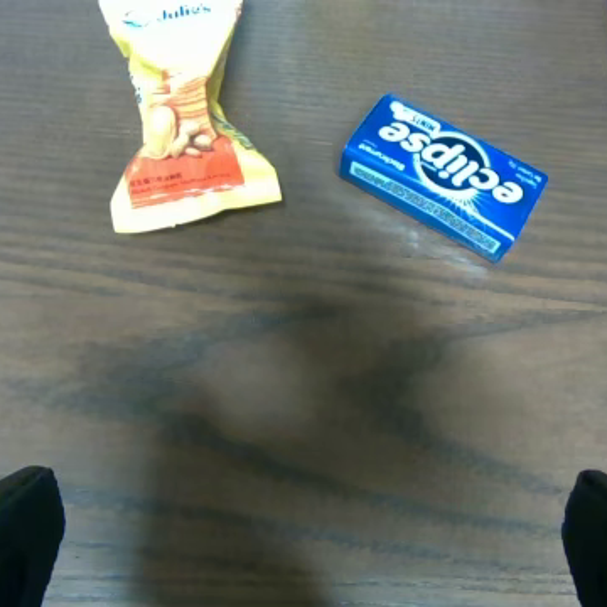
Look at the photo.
What's the lateral misalignment of the yellow-orange snack packet located at (198, 171) relative to the jaws, in cm? Number only. Use signs: + is right. -4.2
Relative to the TCP, is the blue Eclipse gum box located at (424, 166) off to the right? Return a boolean. True
Compute the distance along the gripper's forward axis from the finger tips to the yellow-orange snack packet located at (198, 171). Give it in cm. Number only. 14.0
7.1 centimeters forward along the gripper axis — would that still leave it short of the blue Eclipse gum box located at (424, 166)? Return a boolean. True
camera view, up or down, to get the fingers pointed at the yellow-orange snack packet located at (198, 171) up
